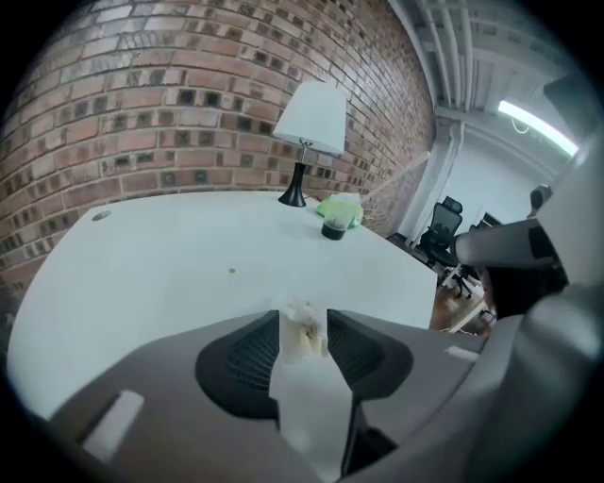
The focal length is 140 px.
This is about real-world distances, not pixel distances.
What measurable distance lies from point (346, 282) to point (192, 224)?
0.30 meters

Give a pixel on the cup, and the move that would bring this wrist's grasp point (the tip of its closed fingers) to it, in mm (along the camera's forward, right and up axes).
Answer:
[333,228], offset (183, 61, 79)

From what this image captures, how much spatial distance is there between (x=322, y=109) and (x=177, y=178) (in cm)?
44.9

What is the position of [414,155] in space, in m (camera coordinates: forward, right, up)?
(1.378, 1.470, 1.109)

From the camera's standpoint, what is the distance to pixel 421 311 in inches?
6.81

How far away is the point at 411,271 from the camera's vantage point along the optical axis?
0.887 ft

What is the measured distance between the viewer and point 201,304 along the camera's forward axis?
0.12 m

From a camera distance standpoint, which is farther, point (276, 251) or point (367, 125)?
point (367, 125)

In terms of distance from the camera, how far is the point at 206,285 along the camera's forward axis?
143mm

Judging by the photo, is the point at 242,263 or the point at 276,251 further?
the point at 276,251

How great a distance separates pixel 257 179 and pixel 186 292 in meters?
0.47

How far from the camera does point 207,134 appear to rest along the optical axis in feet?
1.04

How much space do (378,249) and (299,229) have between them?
0.655 ft

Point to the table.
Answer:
[160, 274]

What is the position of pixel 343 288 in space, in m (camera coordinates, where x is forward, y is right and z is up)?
(0.191, 0.059, -0.067)

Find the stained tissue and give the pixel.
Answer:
(303, 348)

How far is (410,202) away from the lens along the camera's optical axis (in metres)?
2.29

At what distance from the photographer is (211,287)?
14.3cm

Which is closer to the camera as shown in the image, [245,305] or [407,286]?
[245,305]

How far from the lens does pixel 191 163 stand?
13.14 inches
